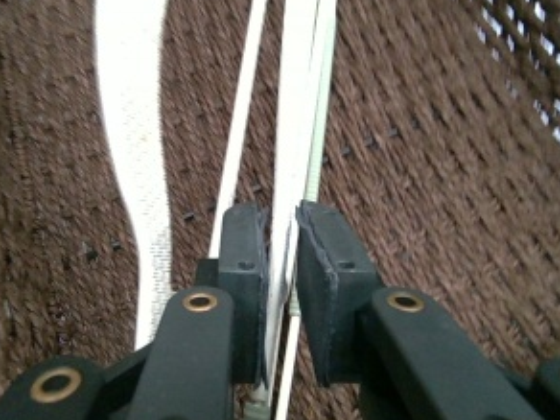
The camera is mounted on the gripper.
the spot at (240, 22) observed depth: 0.231 meters
which farther the spot at (411, 85) vs the spot at (119, 269): The spot at (411, 85)
sensor-to-basket @ (388, 123) distance: 0.215 meters
camera-to-spot at (190, 208) distance: 0.197 meters
